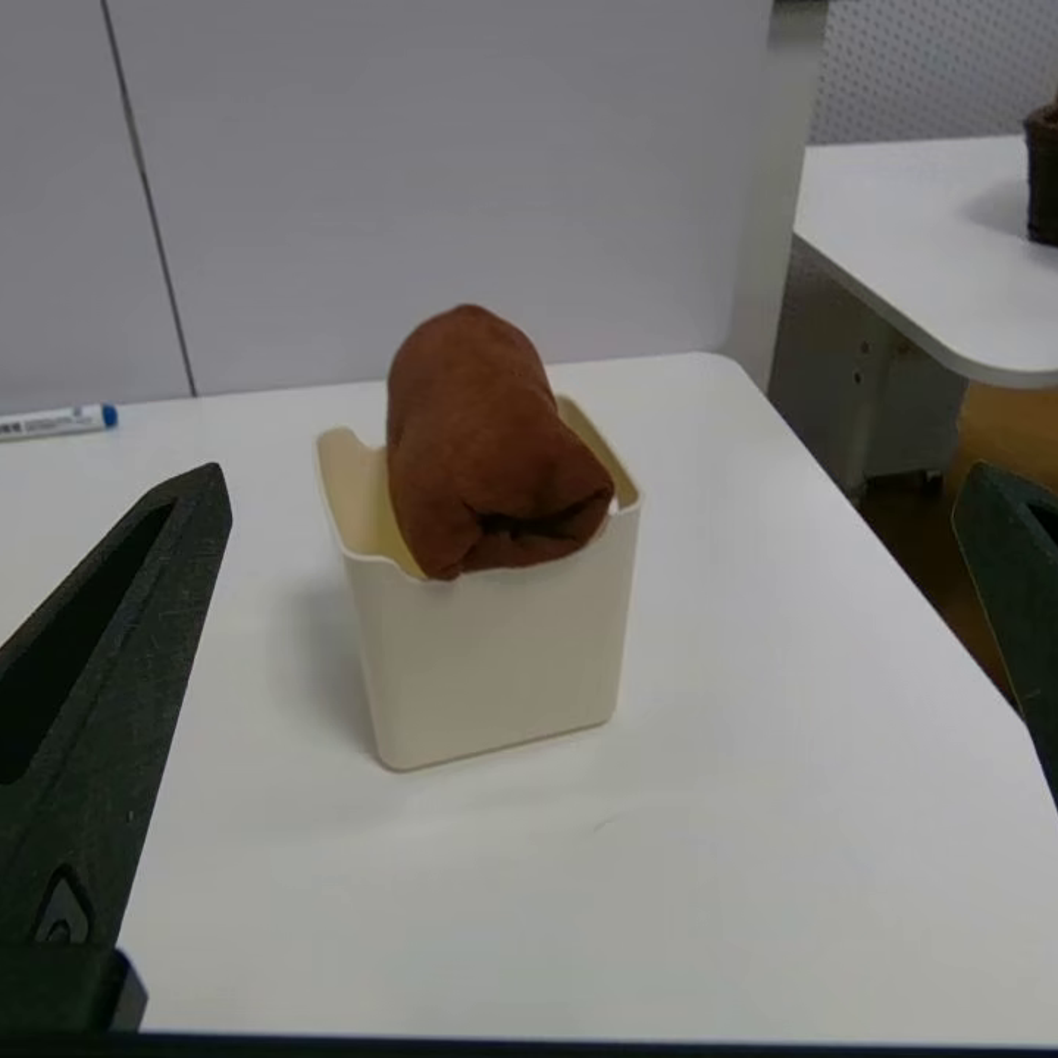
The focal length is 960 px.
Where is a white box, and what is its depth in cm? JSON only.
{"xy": [501, 648], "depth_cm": 37.9}
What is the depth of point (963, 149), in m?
1.18
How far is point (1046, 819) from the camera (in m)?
0.39
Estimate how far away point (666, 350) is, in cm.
73.2
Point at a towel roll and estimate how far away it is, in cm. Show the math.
Location: (485, 443)
Opposite edges: (390, 501), (556, 403)
Size in pixels = √((556 - 390)² + (501 - 403)²) = 193 px
Real size ≈ 7.0 cm
Depth = focal length × real size / size in pixels = 960 × 7.0 / 193 = 34.8 cm
